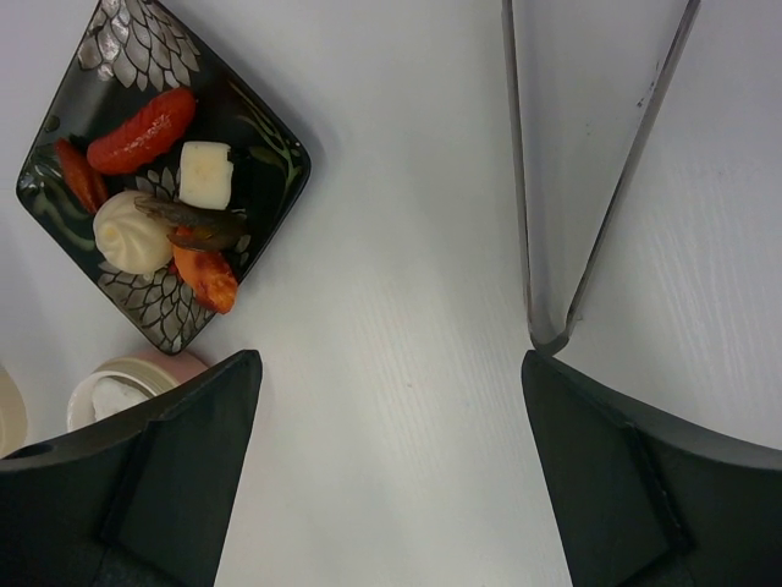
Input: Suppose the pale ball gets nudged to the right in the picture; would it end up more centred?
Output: Yes
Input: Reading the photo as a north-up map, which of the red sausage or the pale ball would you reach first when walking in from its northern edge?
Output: The red sausage
